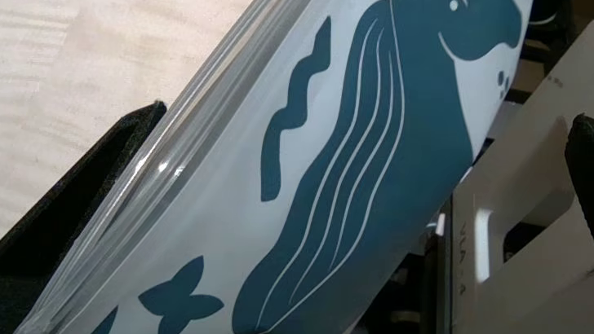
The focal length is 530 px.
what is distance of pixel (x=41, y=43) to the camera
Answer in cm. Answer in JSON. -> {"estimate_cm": 31.7}
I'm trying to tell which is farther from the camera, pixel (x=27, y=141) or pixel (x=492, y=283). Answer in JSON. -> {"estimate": "pixel (x=492, y=283)"}
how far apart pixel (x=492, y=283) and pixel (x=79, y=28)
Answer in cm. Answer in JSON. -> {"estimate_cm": 32.2}
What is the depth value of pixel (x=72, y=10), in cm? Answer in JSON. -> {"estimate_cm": 33.3}
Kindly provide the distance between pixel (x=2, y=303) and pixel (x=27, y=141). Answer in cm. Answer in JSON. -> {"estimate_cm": 23.6}
